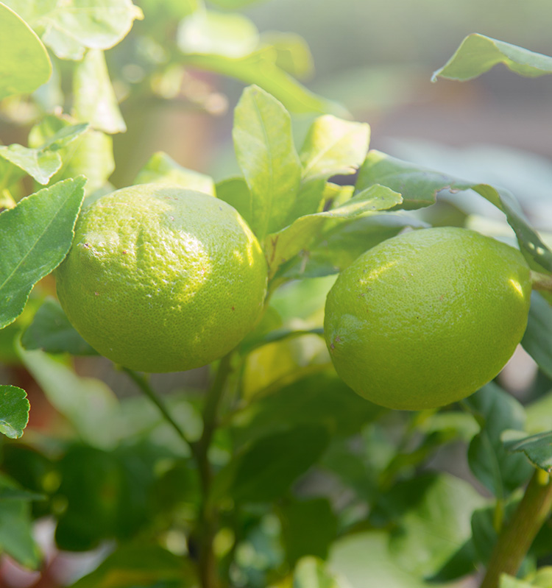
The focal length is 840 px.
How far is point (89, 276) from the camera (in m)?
0.226
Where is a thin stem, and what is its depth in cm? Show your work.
Position in the image: (156, 402)
Opposite edges: (126, 367), (191, 447)
Apparent size = √((191 - 126)² + (447 - 367)²) = 103 px
True size ≈ 3.6 cm
Distance = focal length × true size / apparent size = 840 × 3.6 / 103 = 29.4 cm
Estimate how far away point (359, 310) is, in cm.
23.5
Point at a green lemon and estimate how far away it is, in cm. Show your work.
Position in the image: (163, 278)
Opposite edges: (57, 271), (266, 285)
Apparent size = √((266 - 57)² + (285 - 271)²) = 209 px
True size ≈ 5.7 cm
Distance = focal length × true size / apparent size = 840 × 5.7 / 209 = 22.9 cm
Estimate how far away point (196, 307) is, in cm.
22.9
